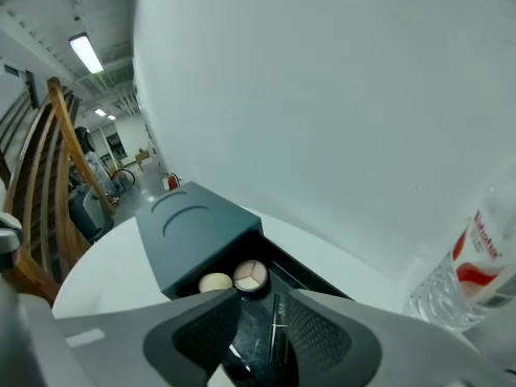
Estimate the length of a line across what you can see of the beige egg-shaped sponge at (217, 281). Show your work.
Physical size ≈ 3.9 cm
Edge pixels: (199, 283), (232, 280)
Size in pixels = √((232 - 199)² + (283 - 280)²) = 33 px
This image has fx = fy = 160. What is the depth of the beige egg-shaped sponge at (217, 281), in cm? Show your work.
Depth = focal length · physical size / size in pixels = 160 · 3.9 / 33 = 18.9 cm
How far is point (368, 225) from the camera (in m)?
0.177
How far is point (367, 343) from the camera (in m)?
0.043
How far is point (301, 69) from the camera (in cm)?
14.2
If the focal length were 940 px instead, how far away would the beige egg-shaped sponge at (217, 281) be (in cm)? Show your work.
Depth = focal length · physical size / size in pixels = 940 · 3.9 / 33 = 111.1 cm
